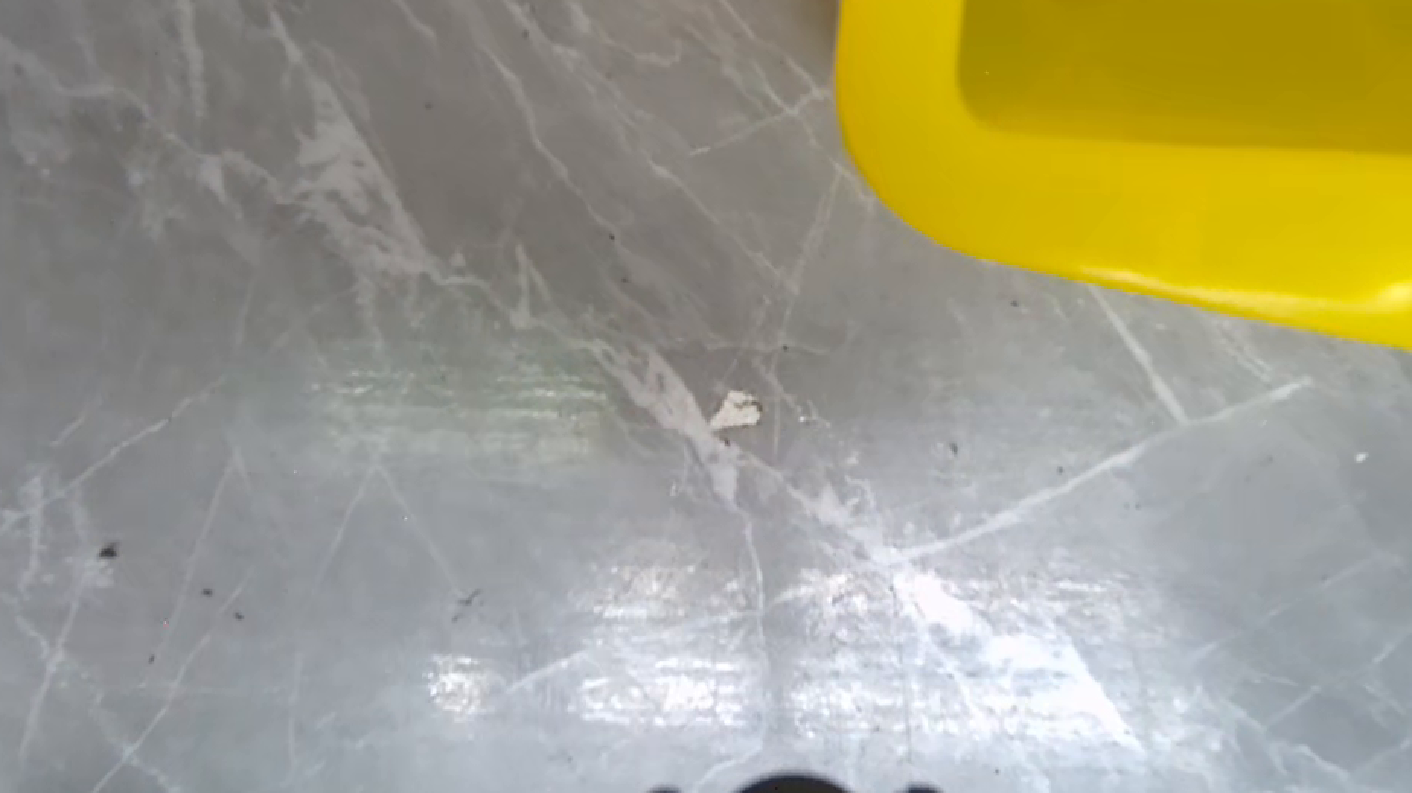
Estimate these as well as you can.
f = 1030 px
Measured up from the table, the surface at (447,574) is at zero centimetres.
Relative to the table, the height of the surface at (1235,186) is seven centimetres.
